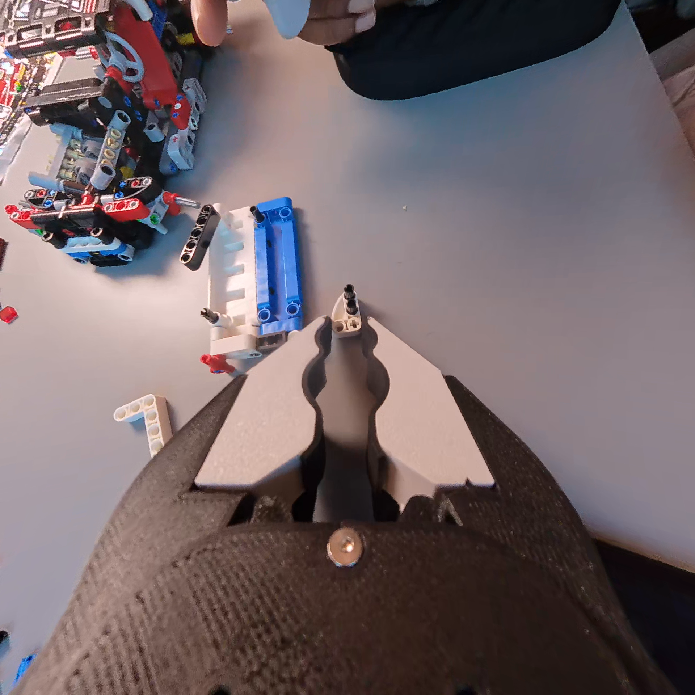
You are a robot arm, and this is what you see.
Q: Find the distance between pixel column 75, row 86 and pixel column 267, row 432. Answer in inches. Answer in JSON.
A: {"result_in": 9.2}
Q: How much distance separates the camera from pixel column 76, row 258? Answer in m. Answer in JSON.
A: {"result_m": 0.186}
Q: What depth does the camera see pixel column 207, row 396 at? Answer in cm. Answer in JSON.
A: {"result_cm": 15.7}
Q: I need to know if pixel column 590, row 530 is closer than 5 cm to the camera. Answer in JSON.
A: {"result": false}
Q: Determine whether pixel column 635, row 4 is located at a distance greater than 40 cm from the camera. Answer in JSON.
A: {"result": false}
